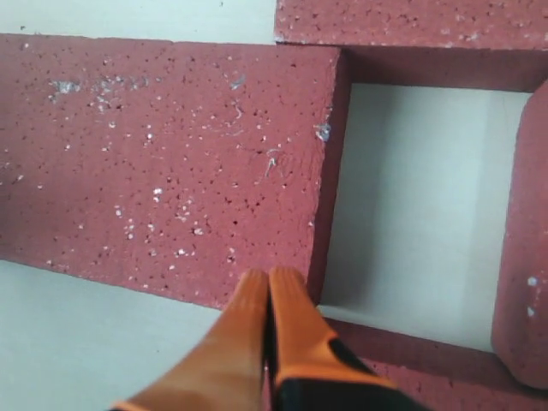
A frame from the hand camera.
Left/right offset of the brick seen at (x=166, y=166) with respect to the end effector, in m? Positive means left. -> 0.049
What is the depth gap between the gripper fingertips and the brick seen at (x=166, y=166), along the approach direction only, in m? -> 0.090
Teleop question: on the wrist feed, do I drive up or down to aim at the brick seen at (x=166, y=166)? -> up
